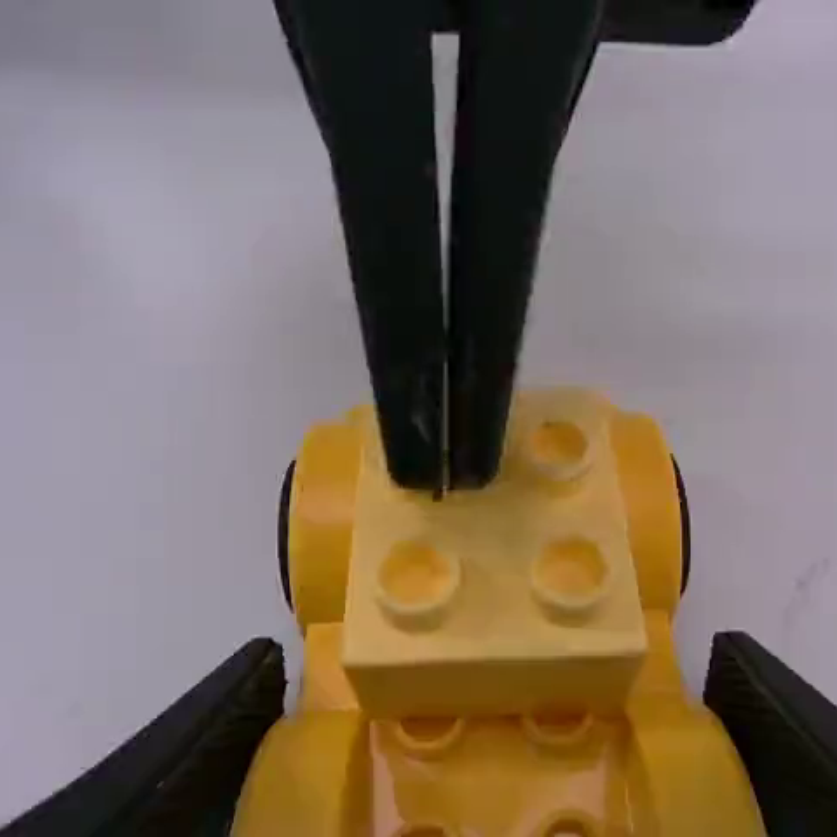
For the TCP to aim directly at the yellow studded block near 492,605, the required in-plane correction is 0.2 centimeters left and 2.2 centimeters up.
